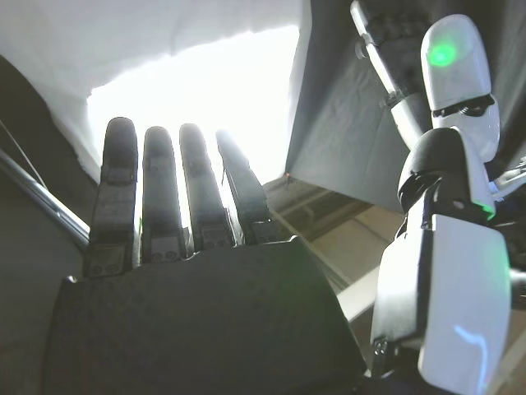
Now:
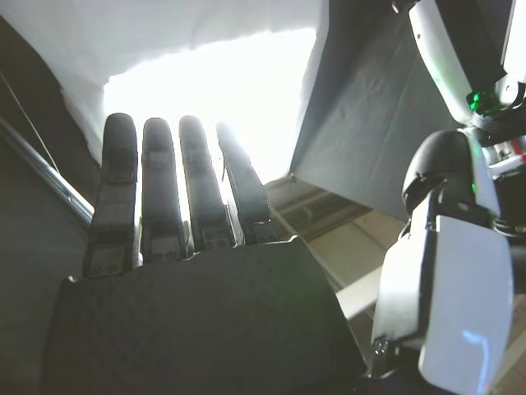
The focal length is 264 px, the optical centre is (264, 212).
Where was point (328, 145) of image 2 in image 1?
[321, 142]
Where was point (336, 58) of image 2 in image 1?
[322, 54]
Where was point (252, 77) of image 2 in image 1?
[238, 79]
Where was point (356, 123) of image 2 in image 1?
[347, 118]
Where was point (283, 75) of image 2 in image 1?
[269, 75]
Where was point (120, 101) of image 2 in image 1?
[105, 112]
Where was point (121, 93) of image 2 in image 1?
[105, 104]
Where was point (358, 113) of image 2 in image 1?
[349, 108]
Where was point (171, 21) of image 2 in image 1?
[149, 28]
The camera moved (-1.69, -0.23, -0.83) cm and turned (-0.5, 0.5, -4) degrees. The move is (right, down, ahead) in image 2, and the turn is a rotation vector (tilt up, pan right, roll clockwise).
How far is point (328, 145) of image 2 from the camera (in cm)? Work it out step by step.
Same point in image 1: (321, 142)
Lens distortion: small
With the camera's turn undone = (321, 142) rotated by (0.5, -0.5, 4) degrees = (324, 144)
Disparity in x = 324 - 328 = -4 px, too small to triangulate
Depth by eye: about 95.8 cm
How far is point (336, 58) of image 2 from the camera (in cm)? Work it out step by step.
Same point in image 1: (322, 54)
Lens distortion: small
With the camera's turn undone = (322, 54) rotated by (0.5, -0.5, 4) degrees = (331, 56)
Disparity in x = 331 - 336 = -5 px, too small to triangulate
Depth by eye: about 75.2 cm
